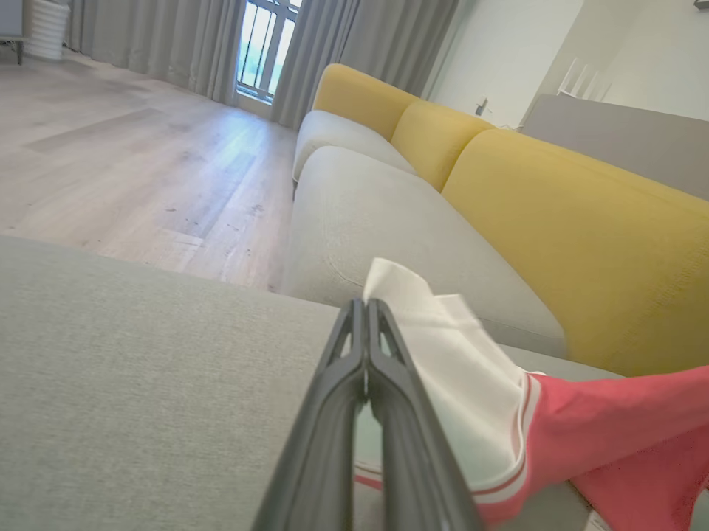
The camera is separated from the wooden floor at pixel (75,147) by 143 cm.
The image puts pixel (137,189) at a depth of 131 cm.
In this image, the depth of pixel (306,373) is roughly 31 cm.
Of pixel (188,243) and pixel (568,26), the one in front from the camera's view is pixel (188,243).
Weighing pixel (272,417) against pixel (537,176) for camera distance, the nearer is pixel (272,417).
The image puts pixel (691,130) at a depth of 95 cm.
